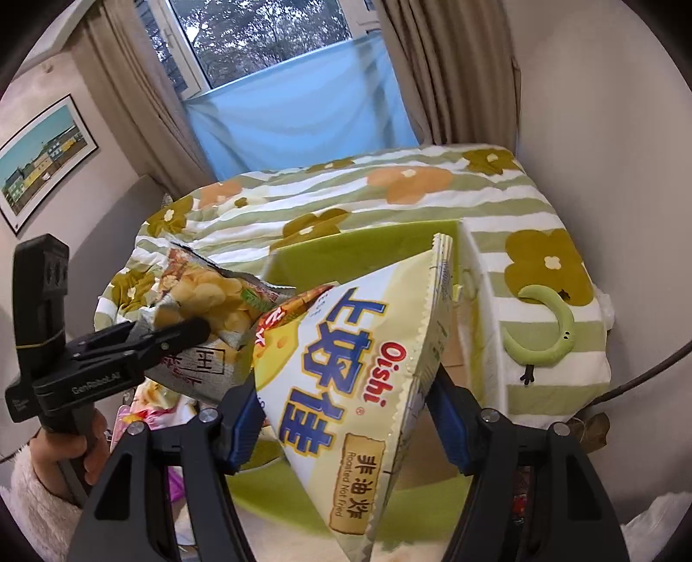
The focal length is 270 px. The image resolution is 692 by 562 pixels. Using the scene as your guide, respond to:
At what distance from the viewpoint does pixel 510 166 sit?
80.6 cm

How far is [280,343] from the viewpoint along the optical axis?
9.1 cm

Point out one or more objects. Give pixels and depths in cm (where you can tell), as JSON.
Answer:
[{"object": "cream Oishi bag", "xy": [350, 368], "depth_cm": 7.5}, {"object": "box floor", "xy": [454, 350]}]

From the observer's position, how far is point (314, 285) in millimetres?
375

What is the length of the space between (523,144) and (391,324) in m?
1.415

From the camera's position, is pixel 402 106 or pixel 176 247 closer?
pixel 176 247

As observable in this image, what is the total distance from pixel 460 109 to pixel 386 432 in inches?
56.85

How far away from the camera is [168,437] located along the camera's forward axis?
61mm

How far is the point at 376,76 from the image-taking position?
1.023m

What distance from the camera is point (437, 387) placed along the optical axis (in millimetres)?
87

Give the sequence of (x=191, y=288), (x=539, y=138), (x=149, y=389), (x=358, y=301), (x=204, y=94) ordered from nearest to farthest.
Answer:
(x=358, y=301)
(x=191, y=288)
(x=149, y=389)
(x=539, y=138)
(x=204, y=94)

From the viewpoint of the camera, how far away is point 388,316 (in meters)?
0.084

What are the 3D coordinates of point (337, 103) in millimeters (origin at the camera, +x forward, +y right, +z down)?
(1167, -57, -1030)

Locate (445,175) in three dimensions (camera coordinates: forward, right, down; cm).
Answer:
(81.9, 34.2, -41.4)

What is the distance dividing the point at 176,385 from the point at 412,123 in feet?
4.628

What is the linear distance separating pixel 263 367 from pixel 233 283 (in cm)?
10.1

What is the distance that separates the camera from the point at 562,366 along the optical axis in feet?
1.294

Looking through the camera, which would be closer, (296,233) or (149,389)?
(149,389)
